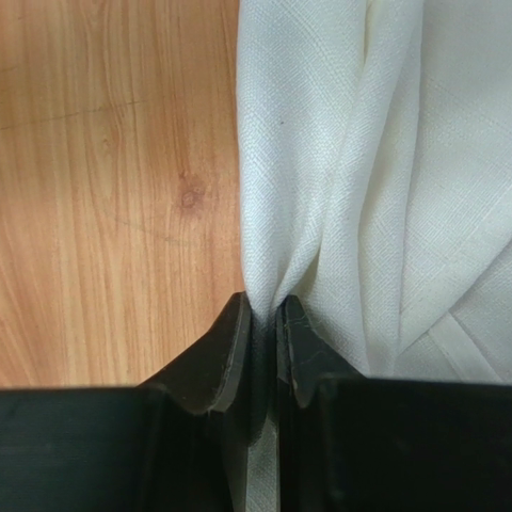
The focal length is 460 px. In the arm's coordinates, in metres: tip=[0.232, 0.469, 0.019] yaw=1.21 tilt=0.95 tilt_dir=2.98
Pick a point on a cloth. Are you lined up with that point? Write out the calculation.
Cloth: pixel (427, 111)
Spot straight below the gripper: (268, 305)
Gap right in the image ≈ 0.052 m
Gap up in the image ≈ 0.059 m
Image right, in the arm's axes = (cos(yaw), sin(yaw)) = (cos(1.21), sin(1.21)) = (0.353, 0.936)
Image up, in the arm's axes = (-sin(yaw), cos(yaw)) = (-0.936, 0.353)
Move = gap right × image right + gap up × image up = 0.052 × (0.353, 0.936) + 0.059 × (-0.936, 0.353) = (-0.037, 0.069) m
Goal = tip + move = (0.232, 0.469) + (-0.037, 0.069) = (0.195, 0.538) m
Length of the move = √((-0.037)² + 0.069²) = 0.078 m
Lined up (within 0.02 m)? 0.078 ≥ 0.02, so no
